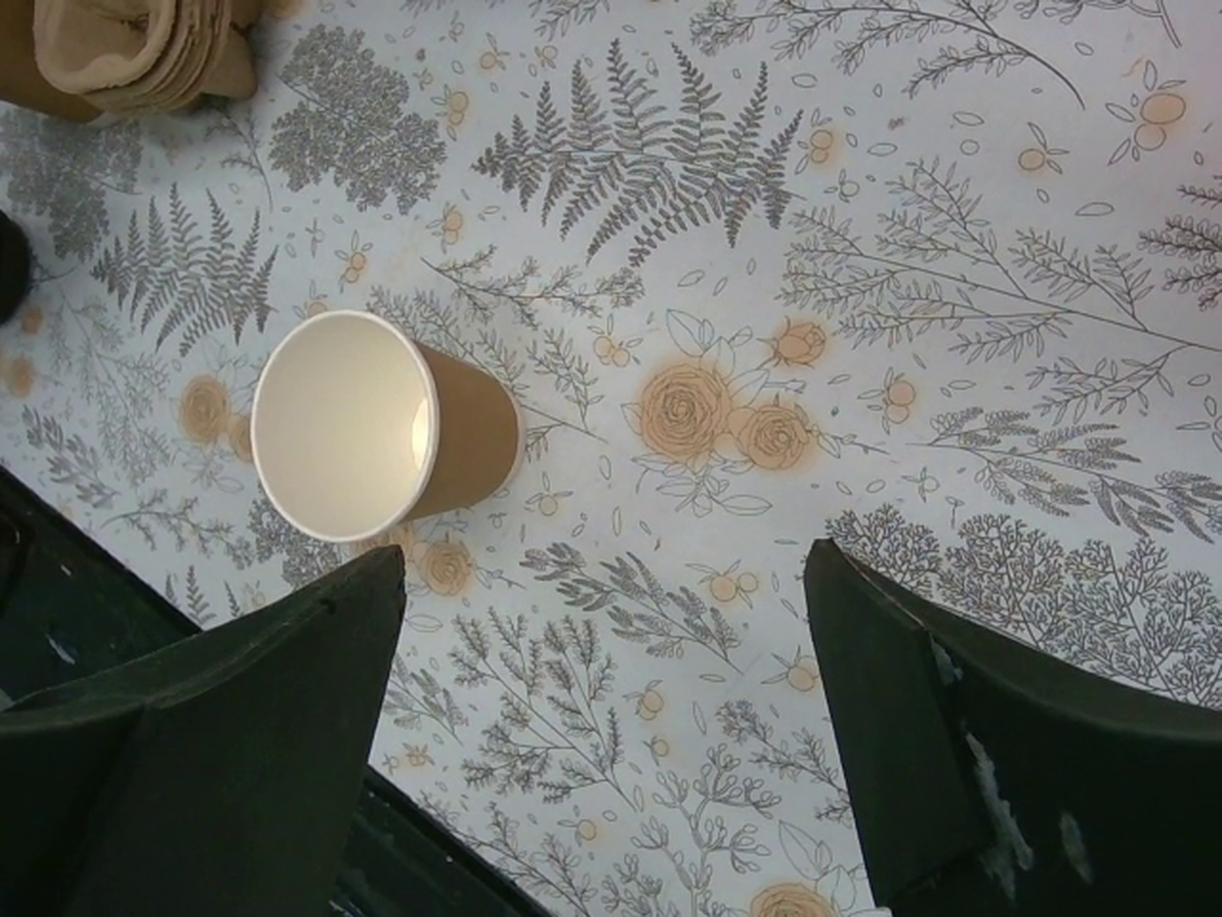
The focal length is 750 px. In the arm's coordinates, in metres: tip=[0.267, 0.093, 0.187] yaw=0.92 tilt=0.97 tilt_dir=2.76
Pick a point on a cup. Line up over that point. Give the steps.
Cup: at (379, 430)
Where the gripper would land: (767, 532)
Offset right in the picture ≈ -0.174 m
Offset up in the picture ≈ 0.046 m
Picture right, in the arm's axes = (cos(yaw), sin(yaw)) = (cos(0.92), sin(0.92)) = (0.606, 0.796)
Picture up, in the arm's axes = (-sin(yaw), cos(yaw)) = (-0.796, 0.606)
Move = offset right × picture right + offset up × picture up = -0.174 × (0.606, 0.796) + 0.046 × (-0.796, 0.606) = (-0.142, -0.111) m
Goal = tip + move = (0.267, 0.093) + (-0.142, -0.111) = (0.125, -0.018) m
Length of the move = √((-0.142)² + (-0.111)²) = 0.180 m
Lined up before the move (within 0.02 m)? 0.180 ≥ 0.02, so no
